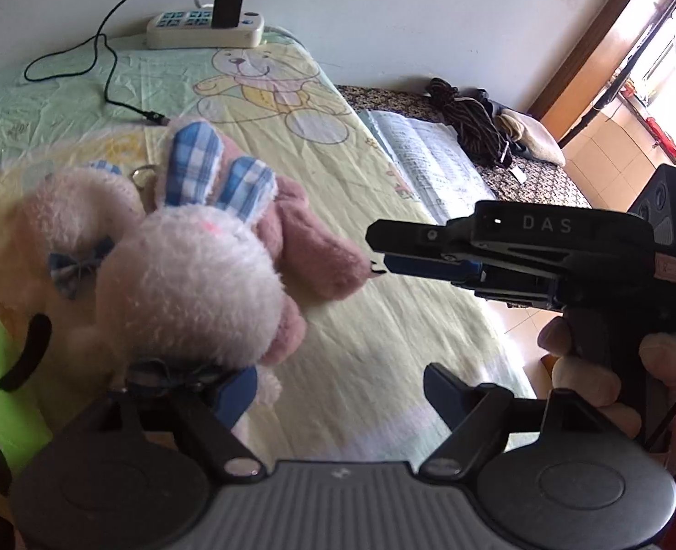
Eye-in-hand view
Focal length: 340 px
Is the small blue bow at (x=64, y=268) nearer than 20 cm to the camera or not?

yes

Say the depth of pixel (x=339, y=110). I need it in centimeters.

Depth: 35.9 cm.

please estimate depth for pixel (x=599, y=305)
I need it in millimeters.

Roughly 121 mm from the viewpoint.

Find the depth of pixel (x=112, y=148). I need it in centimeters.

Estimated at 23.8 cm.

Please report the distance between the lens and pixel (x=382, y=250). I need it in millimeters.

Maybe 177 mm.

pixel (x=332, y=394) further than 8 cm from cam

yes

